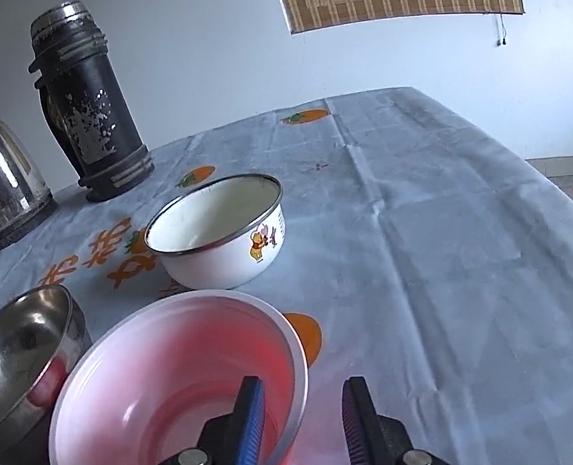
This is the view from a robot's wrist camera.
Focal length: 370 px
Query: Tell me: the red plastic bowl at (181, 371) or the surface at (299, 51), which is nearer the camera?
Result: the red plastic bowl at (181, 371)
Query: The surface at (176, 43) is how far from the camera? In m, please. Round it.
Result: 1.6 m
Query: distance from camera to the surface at (131, 241)? In m, please. Round it.
Result: 0.4 m
Query: Of the surface at (452, 93) and the surface at (503, 224), is the latter farther from the camera?
Result: no
Query: Between the surface at (220, 104) and the red plastic bowl at (181, 371), how far is it? In m, please. Round it.
Result: 1.8 m
Query: Along the viewing direction, how far away is the surface at (164, 59)? In m, please. Round it.
Result: 1.6 m
Query: How far away from the viewer does the surface at (220, 104) sit? In m, please. Round it.
Result: 1.8 m
Query: How much distance lies between the surface at (452, 93) and the surface at (176, 43), point to point? In m, please. Round it.
Result: 1.4 m
